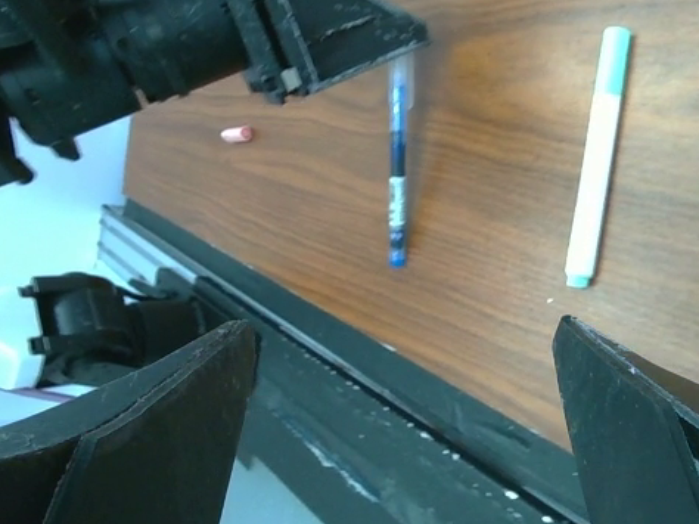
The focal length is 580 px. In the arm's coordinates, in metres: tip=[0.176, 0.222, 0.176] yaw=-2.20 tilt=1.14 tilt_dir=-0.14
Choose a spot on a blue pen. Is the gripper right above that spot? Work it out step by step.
Blue pen: at (400, 139)
Where the gripper would land: (658, 316)
Offset right in the picture ≈ -0.148 m
Offset up in the picture ≈ 0.104 m
Picture right, in the arm's axes = (cos(yaw), sin(yaw)) = (cos(-2.20), sin(-2.20)) = (-0.589, -0.808)
Picture up, in the arm's axes = (-sin(yaw), cos(yaw)) = (0.808, -0.589)
Move = offset right × picture right + offset up × picture up = -0.148 × (-0.589, -0.808) + 0.104 × (0.808, -0.589) = (0.171, 0.058) m
Goal = tip + move = (0.176, 0.222) + (0.171, 0.058) = (0.347, 0.280) m
Length of the move = √(0.171² + 0.058²) = 0.181 m
Lined up (within 0.02 m)? 0.181 ≥ 0.02, so no
